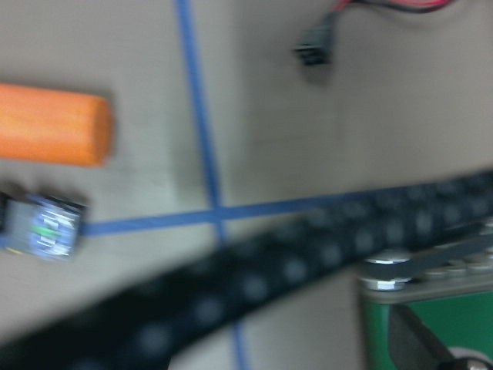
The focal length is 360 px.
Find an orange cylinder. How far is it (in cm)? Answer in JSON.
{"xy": [50, 126], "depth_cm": 20.7}
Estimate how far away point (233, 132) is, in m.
0.259
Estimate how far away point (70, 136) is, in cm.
20.8
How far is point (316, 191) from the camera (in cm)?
27.2
